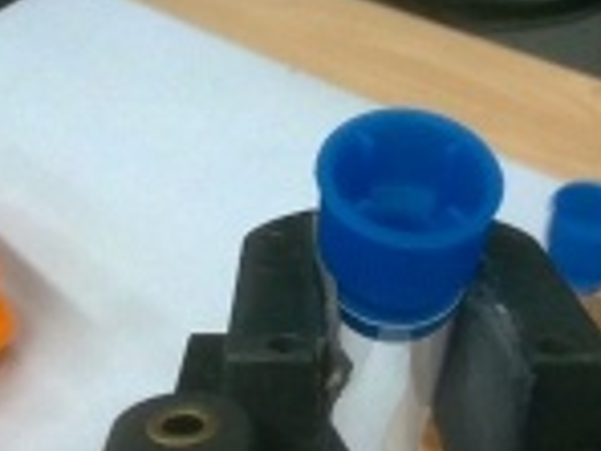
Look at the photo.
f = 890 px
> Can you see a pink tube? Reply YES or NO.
NO
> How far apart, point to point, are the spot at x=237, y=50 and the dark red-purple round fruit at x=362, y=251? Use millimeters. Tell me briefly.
I can't spot any dark red-purple round fruit.
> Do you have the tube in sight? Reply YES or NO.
YES
